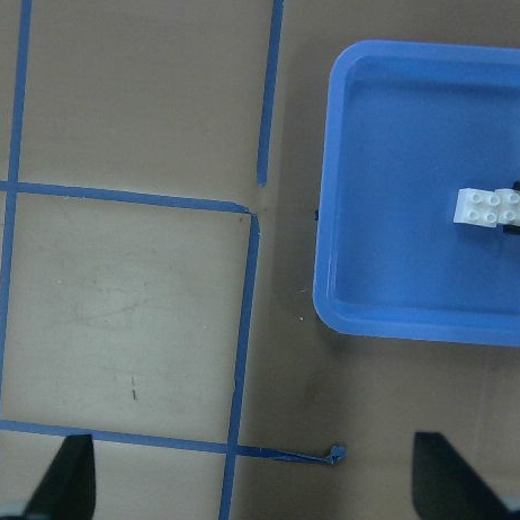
Is the blue tray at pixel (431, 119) located on the left relative to the gripper in this image?
(A) No (B) Yes
A
Tell me the distance between the camera and the blue tray.
(A) 226 mm (B) 104 mm (C) 492 mm (D) 48 mm
C
